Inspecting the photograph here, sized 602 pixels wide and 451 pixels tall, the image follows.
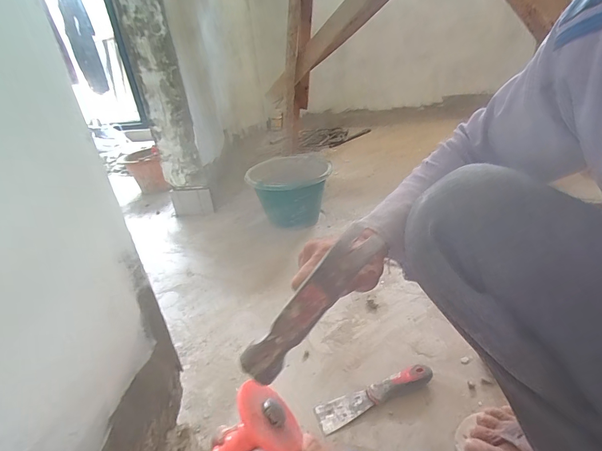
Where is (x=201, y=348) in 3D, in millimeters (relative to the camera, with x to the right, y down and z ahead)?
(-198, 246, 671)

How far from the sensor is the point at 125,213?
1217mm

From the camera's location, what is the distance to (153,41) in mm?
875

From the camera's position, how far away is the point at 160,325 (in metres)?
0.385

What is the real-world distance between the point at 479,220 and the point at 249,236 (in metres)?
0.845

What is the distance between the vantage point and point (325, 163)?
111.7cm

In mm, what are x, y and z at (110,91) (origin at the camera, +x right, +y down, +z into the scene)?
(-1162, -814, 2053)

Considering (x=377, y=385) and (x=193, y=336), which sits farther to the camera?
(x=193, y=336)

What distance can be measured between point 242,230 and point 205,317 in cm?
39.1

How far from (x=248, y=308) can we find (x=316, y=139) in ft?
4.562

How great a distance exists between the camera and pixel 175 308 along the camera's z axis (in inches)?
30.72

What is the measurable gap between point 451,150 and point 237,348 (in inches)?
20.57

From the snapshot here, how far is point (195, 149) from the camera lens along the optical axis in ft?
3.566

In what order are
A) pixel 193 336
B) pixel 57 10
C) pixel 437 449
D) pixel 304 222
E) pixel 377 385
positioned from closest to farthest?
pixel 437 449
pixel 377 385
pixel 193 336
pixel 304 222
pixel 57 10

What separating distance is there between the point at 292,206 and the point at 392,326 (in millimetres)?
455

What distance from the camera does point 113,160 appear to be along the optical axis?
1.598m

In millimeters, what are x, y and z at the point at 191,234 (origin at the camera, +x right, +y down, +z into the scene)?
(-346, 28, 1069)

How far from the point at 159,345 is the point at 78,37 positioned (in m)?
1.767

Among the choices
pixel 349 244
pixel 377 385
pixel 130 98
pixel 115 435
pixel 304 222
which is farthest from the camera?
pixel 130 98

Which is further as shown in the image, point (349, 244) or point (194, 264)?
point (194, 264)

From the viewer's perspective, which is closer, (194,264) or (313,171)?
(194,264)

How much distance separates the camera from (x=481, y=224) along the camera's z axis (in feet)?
0.876

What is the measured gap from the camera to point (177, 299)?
0.807 meters
